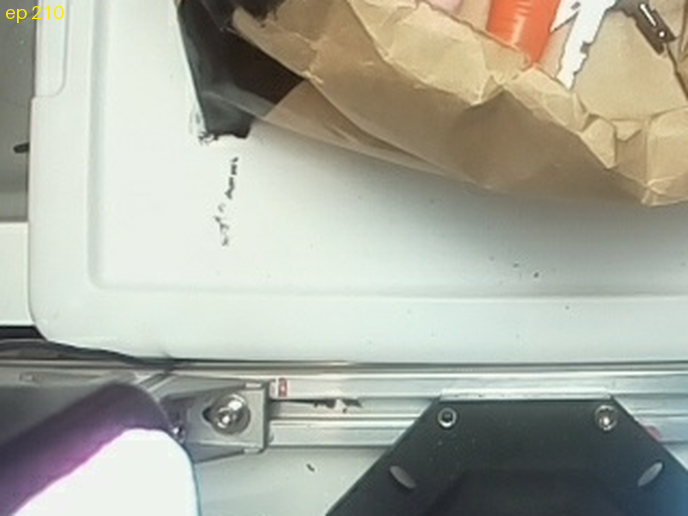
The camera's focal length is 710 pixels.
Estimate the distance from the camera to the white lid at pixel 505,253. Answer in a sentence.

The camera sees the white lid at pixel 505,253 at a depth of 28.0 cm.

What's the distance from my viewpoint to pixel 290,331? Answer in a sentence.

Looking through the camera, pixel 290,331 is about 29.2 cm away.

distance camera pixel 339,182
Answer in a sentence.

From the look of it, pixel 339,182 is 28.8 cm from the camera.

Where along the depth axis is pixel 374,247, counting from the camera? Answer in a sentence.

From the viewpoint of this photo, pixel 374,247 is 28.7 cm away.

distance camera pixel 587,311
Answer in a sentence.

Pixel 587,311 sits 27.7 cm from the camera.

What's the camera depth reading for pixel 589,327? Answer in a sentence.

Measured from the camera, pixel 589,327 is 27.7 cm away.

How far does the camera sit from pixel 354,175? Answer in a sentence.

Pixel 354,175 lies at roughly 28.7 cm from the camera.

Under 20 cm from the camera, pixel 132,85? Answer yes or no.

no

